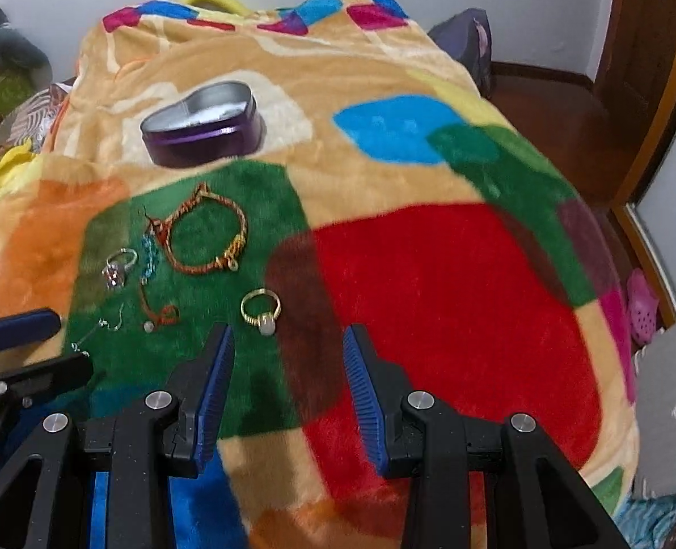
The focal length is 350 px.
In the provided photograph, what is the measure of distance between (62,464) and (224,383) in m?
0.054

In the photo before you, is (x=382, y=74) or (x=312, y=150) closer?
(x=312, y=150)

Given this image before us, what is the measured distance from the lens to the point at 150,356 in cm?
14.6

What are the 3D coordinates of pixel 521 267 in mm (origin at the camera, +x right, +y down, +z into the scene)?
(97, -2, 166)

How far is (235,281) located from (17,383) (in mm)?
121

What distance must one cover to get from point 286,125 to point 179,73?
187 mm

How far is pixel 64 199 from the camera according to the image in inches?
8.72

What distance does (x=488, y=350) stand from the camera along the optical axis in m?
0.145

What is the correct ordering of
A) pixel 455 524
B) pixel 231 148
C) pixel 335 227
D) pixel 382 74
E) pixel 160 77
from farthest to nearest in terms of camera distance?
pixel 160 77, pixel 382 74, pixel 231 148, pixel 335 227, pixel 455 524

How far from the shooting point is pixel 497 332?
150 millimetres

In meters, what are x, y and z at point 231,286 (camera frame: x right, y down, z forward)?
(-0.053, 0.006, 0.172)

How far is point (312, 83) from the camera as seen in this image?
30.2 cm

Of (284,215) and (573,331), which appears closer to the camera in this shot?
(573,331)

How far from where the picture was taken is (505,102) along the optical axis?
1342 millimetres

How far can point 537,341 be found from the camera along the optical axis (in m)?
0.147

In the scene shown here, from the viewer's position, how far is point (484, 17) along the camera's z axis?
1043mm

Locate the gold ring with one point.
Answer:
(261,311)

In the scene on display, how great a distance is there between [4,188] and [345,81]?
38.9 cm
